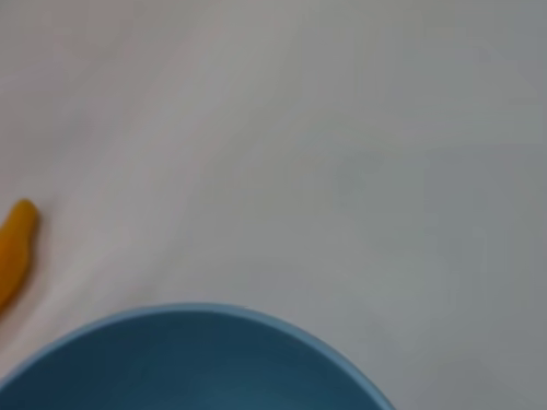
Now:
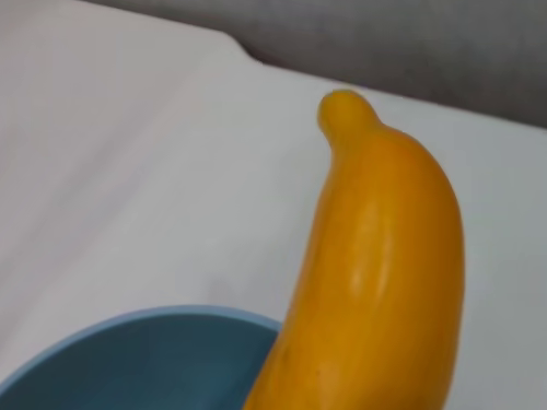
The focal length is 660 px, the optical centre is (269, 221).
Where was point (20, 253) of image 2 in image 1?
[67, 138]
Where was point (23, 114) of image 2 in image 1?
[67, 27]
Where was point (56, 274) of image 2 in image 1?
[102, 150]
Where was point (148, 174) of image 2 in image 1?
[186, 54]
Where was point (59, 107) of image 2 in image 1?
[100, 16]
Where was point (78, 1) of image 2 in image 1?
out of view
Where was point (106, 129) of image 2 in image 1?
[145, 25]
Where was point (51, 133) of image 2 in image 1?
[94, 38]
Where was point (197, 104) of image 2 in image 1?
out of view
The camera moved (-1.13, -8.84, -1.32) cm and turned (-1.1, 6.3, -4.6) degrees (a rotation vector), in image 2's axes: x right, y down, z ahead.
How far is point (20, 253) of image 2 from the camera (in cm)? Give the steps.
Match in image 1: (67, 138)
Lens distortion: small
With the camera's turn undone = (67, 138) rotated by (1.1, -6.3, 4.6) degrees = (-8, 102)
Disparity in y = 102 - 253 = -151 px
Pixels from centre = 102 - 221 = -119 px
Depth = (focal length × move down - pixels from centre × move ahead) / disparity = (660 × (-8.84) - (-119) × (-1.32)) / (-151) = (-5834.4 - 157.08) / (-151) = -5991.48 / (-151) = 39.7 cm
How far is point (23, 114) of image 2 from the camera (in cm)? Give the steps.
Match in image 1: (67, 27)
Lens distortion: small
With the camera's turn undone = (67, 27) rotated by (1.1, -6.3, 4.6) degrees = (1, -14)
Disparity in y = -14 - 114 = -128 px
Pixels from centre = -14 - 221 = -235 px
Depth = (focal length × move down - pixels from centre × move ahead) / disparity = (660 × (-8.84) - (-235) × (-1.32)) / (-128) = (-5834.4 - 310.2) / (-128) = -6144.6 / (-128) = 48.0 cm
